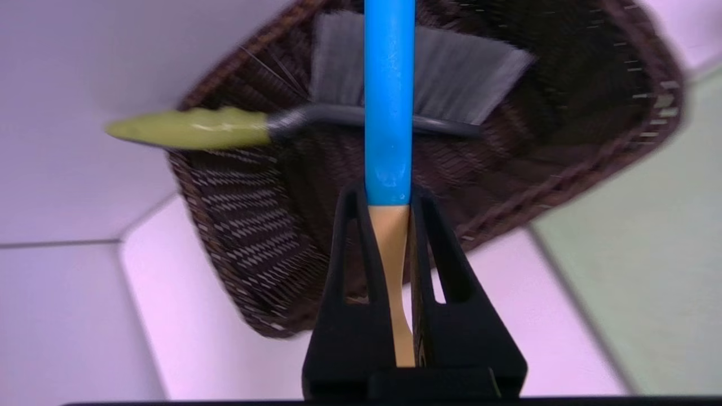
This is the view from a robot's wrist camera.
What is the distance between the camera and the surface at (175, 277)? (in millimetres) Maybe 421 mm.
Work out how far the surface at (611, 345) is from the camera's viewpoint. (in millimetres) I'd estimate 259 mm.
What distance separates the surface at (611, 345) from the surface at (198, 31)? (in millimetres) Looks like 358 mm.
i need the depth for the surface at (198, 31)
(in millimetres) The camera is 234 mm from the surface at (198, 31).
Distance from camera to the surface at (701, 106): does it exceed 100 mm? Yes.
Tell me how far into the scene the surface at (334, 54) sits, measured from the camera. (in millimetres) Its depth is about 247 mm.
